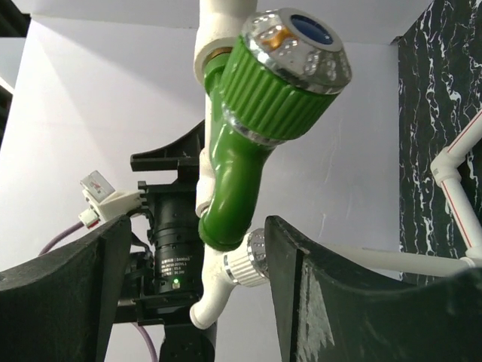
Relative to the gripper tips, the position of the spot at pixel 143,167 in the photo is higher.
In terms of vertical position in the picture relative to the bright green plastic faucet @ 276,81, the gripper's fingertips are further down.
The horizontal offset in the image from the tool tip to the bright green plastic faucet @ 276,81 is 2.6 centimetres right.
